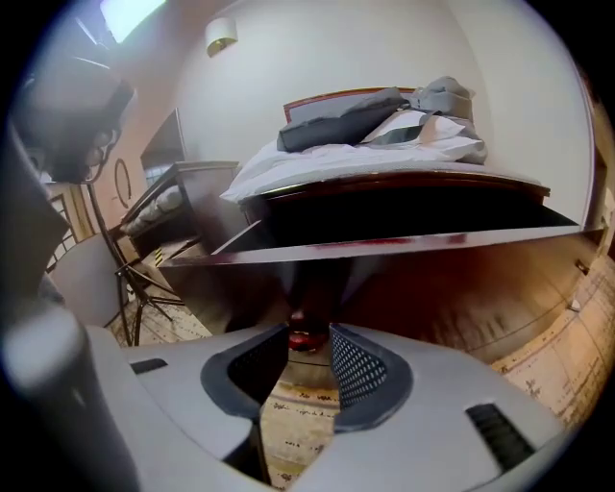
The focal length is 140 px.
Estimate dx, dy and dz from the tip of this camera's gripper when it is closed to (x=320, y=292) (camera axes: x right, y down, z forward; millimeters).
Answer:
(16, -23, -6)

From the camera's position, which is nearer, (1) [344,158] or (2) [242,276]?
(2) [242,276]

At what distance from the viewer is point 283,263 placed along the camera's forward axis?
0.096m

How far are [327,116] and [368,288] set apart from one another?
0.485 metres

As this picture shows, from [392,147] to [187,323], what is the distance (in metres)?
1.098

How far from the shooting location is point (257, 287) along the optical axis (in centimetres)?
10.7

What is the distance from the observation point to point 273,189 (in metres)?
0.281

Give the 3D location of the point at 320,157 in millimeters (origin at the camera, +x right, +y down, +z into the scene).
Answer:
(36, -271, 379)

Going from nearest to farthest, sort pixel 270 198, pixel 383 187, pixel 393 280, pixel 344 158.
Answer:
pixel 393 280 < pixel 383 187 < pixel 270 198 < pixel 344 158

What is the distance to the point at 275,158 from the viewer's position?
1.374ft

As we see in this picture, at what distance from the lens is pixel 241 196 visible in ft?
1.388

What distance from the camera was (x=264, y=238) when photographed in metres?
0.296

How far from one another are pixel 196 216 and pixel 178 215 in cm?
12.6

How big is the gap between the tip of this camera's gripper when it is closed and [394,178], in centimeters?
26.5

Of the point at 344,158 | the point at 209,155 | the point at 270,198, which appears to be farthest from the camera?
the point at 209,155

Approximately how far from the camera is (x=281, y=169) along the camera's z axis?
396 millimetres

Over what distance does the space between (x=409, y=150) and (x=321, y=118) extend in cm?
26.4

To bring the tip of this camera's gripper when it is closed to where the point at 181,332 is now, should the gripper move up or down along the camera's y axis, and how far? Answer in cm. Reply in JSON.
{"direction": "down", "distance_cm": 35.5}

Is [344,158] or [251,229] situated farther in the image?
[344,158]

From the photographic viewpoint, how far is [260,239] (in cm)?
28.3

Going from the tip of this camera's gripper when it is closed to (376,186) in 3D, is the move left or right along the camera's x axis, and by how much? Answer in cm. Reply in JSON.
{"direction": "right", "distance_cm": 12.9}

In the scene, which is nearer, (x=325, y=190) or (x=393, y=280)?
(x=393, y=280)

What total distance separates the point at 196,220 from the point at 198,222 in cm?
1.4

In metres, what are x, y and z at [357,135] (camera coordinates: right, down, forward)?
(0.167, -0.383, 0.399)

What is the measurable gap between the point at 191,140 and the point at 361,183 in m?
1.337

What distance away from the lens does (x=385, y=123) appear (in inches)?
13.56

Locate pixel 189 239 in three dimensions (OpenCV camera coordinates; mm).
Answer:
(-635, -58, 658)
